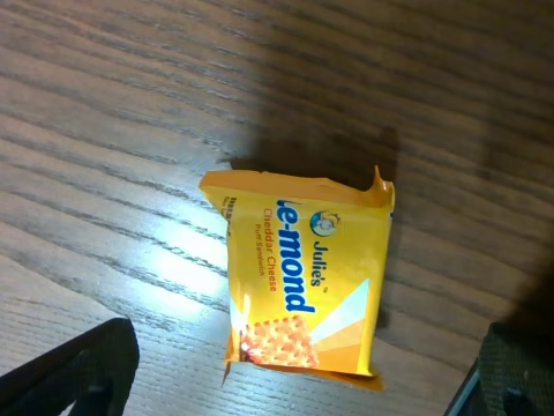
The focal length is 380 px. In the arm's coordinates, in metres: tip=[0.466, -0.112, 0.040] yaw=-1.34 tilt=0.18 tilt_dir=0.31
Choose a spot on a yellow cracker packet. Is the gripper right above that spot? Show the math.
Yellow cracker packet: at (308, 224)
Spot straight below the gripper: (303, 297)
Error right in the image: about 0.001 m
Error up in the image: about 0.023 m
Image right, in the arm's axes = (cos(yaw), sin(yaw)) = (cos(-1.34), sin(-1.34)) = (0.229, -0.973)
Image up, in the arm's axes = (-sin(yaw), cos(yaw)) = (0.973, 0.229)
Move = error right * image right + error up * image up = 0.001 * (0.229, -0.973) + 0.023 * (0.973, 0.229) = (0.023, 0.004) m
New position = tip + move = (0.466, -0.112) + (0.023, 0.004) = (0.489, -0.108) m
Distance to move = sqrt(0.023^2 + 0.004^2) = 0.023 m
Lined up (within 0.02 m)? 0.023 >= 0.02, so no
